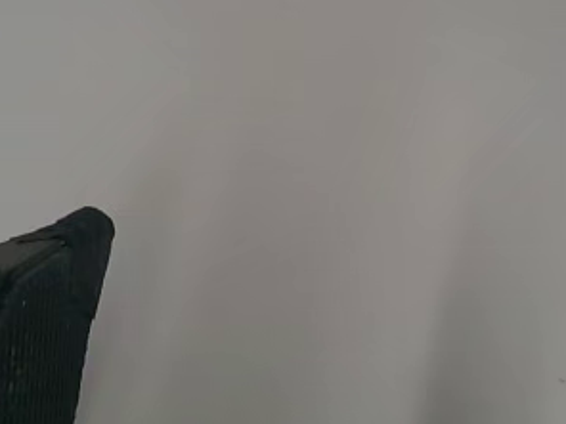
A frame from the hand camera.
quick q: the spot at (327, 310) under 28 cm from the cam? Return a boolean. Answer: true
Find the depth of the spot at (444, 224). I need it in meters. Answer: roughly 0.179 m
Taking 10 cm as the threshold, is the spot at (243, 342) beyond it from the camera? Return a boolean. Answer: true
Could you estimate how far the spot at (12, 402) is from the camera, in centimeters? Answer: roughly 7.2 cm
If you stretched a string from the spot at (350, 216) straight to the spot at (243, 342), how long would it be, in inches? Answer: roughly 1.6 in
